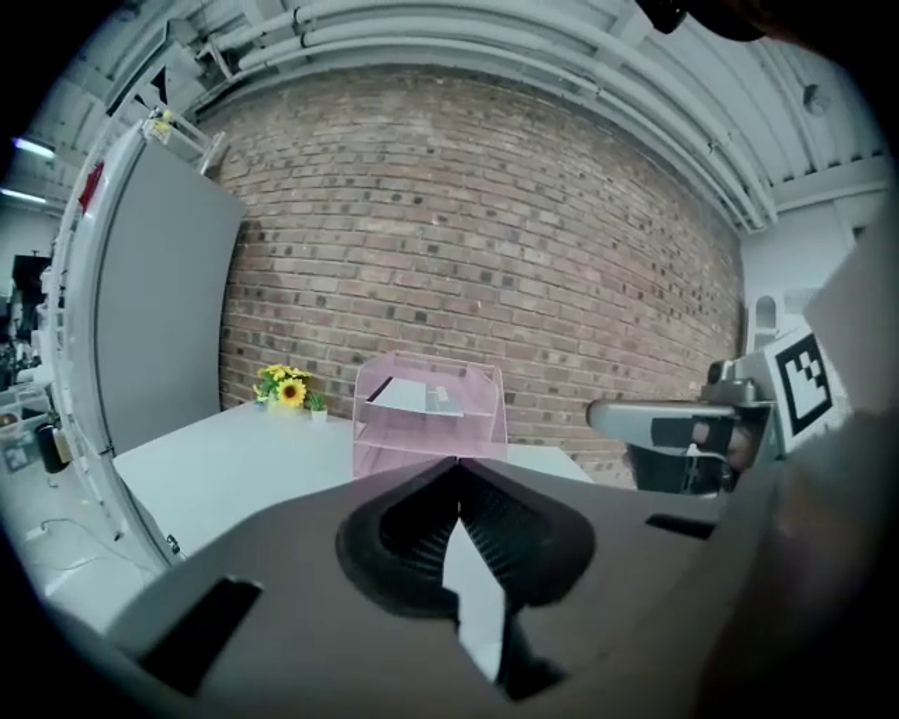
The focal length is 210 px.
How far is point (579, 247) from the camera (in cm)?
69.4
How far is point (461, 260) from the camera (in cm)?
67.2
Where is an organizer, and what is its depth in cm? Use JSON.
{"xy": [429, 429], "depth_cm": 37.7}
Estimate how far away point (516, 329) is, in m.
0.711
